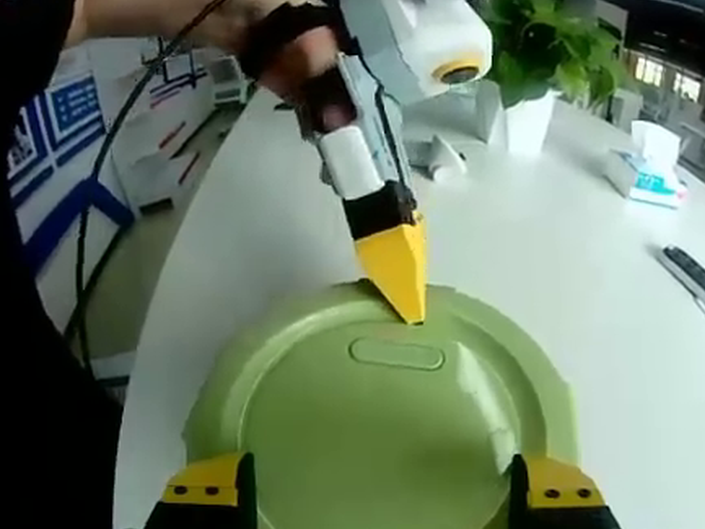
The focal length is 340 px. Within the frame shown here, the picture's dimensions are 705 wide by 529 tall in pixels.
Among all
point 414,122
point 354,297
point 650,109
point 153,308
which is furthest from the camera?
point 650,109

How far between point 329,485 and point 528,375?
96 mm

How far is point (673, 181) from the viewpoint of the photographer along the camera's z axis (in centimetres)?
38.6

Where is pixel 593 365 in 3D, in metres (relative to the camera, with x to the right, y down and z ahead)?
(0.183, 0.074, 0.208)

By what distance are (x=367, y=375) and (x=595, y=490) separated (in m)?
0.11

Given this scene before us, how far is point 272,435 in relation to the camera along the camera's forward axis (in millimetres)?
126

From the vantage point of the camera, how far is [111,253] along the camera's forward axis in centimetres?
191.6

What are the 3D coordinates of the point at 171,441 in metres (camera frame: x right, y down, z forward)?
(-0.127, 0.115, 0.188)

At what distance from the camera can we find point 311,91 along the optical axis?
0.14 metres

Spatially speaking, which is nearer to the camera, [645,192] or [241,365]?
[241,365]

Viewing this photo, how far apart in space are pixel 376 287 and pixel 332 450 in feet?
0.29

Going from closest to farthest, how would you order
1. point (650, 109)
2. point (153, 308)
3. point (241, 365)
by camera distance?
point (241, 365) → point (153, 308) → point (650, 109)

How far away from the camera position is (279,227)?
38.3cm

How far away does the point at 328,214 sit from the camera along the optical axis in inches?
15.61

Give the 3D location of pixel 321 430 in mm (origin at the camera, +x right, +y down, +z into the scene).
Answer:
(-14, 66, 128)

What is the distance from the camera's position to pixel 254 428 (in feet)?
0.42

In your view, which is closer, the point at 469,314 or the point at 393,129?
the point at 469,314

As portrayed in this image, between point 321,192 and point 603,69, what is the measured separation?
456 mm

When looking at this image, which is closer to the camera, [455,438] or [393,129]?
[455,438]

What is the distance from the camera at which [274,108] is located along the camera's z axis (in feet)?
2.98

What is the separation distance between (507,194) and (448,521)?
1.358 feet

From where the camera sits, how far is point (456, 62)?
145 millimetres

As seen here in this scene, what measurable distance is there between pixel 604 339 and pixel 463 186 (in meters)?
0.28
